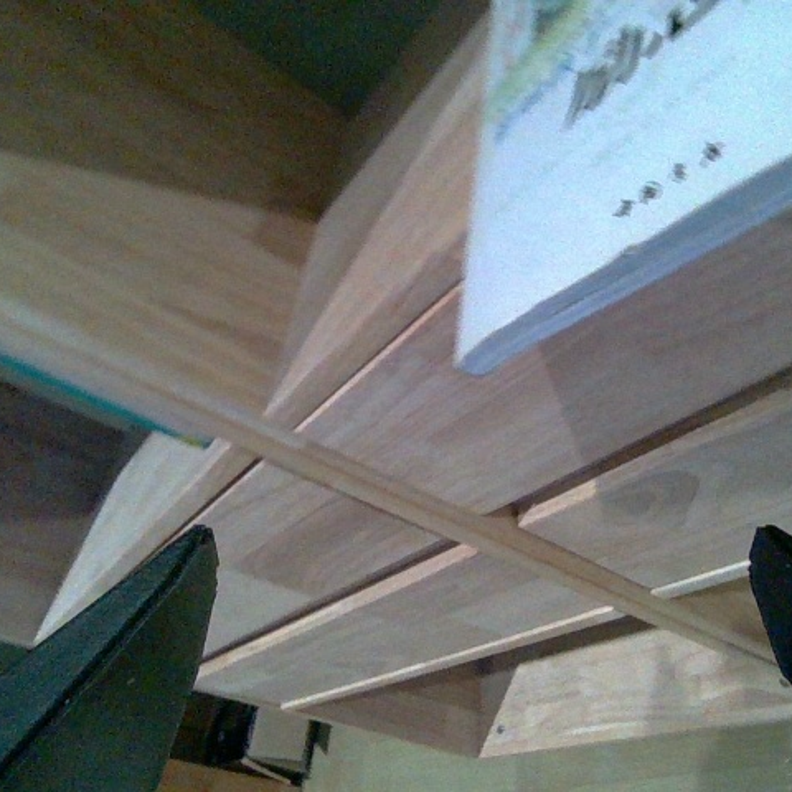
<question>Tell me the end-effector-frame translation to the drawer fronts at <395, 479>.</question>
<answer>2.6 cm to the left; 15.6 cm down; 22.7 cm forward</answer>
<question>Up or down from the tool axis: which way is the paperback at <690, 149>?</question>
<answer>up</answer>
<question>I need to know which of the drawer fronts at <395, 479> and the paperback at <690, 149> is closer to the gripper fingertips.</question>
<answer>paperback</answer>
